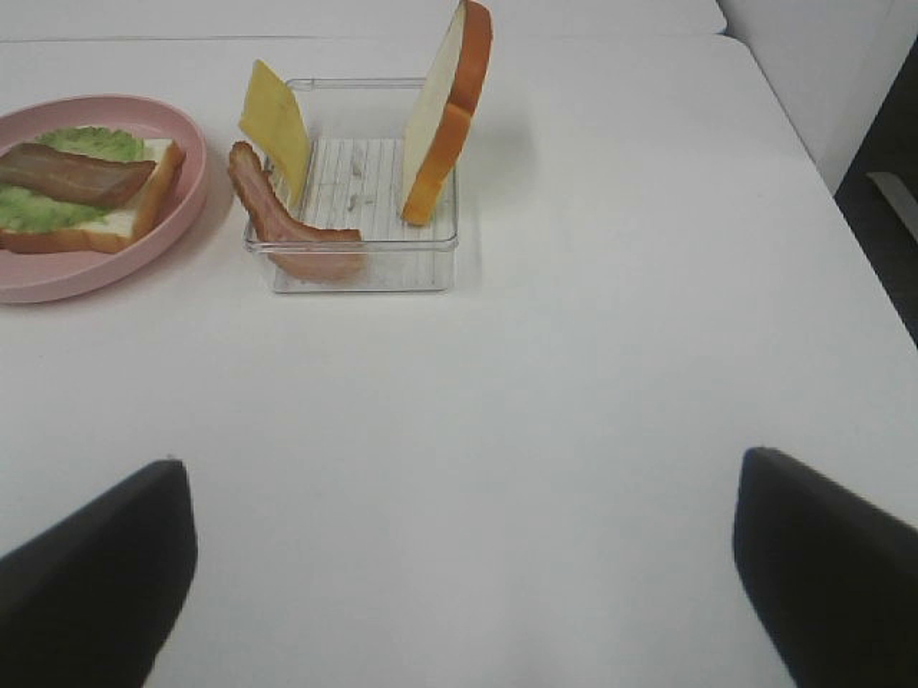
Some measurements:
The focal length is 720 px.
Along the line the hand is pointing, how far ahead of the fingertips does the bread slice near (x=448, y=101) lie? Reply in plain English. The approach depth from the fingertips to the bread slice near (x=448, y=101) is about 14.0 in.
